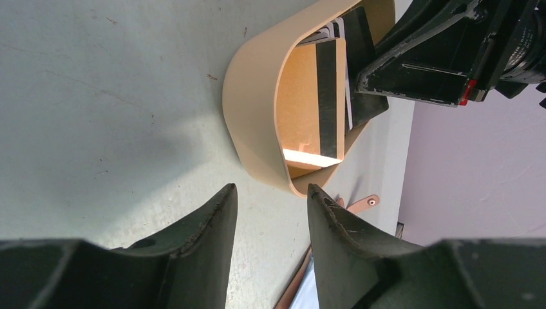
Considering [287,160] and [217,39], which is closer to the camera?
[217,39]

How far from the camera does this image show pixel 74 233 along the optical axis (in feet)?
0.365

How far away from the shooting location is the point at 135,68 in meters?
0.118

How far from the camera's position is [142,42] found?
118mm

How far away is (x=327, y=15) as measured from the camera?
0.158m

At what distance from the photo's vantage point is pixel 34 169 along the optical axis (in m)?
0.097

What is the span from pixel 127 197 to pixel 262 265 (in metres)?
0.139

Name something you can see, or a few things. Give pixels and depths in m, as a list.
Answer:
- yellow oval tray (250,109): 0.139 m

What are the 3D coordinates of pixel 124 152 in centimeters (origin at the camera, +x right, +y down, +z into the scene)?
(-6.6, -0.1, 12.1)

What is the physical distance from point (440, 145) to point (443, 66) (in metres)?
0.527

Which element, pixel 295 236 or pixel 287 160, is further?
pixel 295 236

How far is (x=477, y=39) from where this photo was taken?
0.610 feet

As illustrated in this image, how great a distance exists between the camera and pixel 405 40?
0.621 feet

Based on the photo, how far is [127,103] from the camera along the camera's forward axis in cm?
11.8

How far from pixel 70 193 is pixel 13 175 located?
0.019 m

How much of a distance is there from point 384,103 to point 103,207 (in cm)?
21.7

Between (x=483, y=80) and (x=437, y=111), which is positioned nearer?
(x=483, y=80)

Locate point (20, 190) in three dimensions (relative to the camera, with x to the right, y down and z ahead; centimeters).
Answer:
(-8.8, 1.2, 9.5)
